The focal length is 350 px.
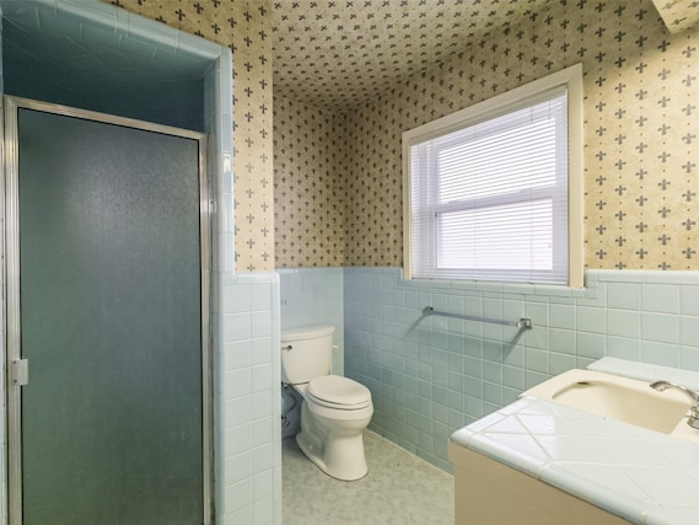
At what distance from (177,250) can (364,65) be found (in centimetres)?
159

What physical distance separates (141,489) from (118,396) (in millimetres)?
410

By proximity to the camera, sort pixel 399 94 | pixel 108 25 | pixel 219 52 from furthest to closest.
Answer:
pixel 399 94 → pixel 219 52 → pixel 108 25

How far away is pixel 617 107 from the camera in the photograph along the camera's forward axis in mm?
1483

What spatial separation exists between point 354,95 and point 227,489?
2.49m

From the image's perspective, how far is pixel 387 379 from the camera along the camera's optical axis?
2.50 meters

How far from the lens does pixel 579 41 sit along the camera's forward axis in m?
1.58

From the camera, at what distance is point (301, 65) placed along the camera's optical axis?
7.06ft

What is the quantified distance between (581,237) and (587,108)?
1.87 ft

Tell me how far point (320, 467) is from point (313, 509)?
0.36 metres

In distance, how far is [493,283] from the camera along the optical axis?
1911 millimetres

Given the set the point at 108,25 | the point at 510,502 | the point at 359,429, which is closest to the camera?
the point at 510,502

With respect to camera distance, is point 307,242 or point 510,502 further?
point 307,242

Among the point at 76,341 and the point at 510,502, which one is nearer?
the point at 510,502

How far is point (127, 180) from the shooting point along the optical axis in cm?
135

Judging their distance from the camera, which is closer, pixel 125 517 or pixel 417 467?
pixel 125 517

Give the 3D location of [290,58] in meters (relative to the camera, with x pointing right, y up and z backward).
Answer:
(-0.36, 1.23, -2.07)

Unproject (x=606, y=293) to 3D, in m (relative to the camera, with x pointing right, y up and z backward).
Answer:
(1.09, -0.13, -1.52)

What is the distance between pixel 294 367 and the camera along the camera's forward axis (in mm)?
2338

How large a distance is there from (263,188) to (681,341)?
69.1 inches

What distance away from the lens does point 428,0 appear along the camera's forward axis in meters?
1.63

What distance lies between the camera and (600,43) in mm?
1518

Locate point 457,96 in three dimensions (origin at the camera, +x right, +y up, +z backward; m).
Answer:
(0.63, 0.97, -2.04)
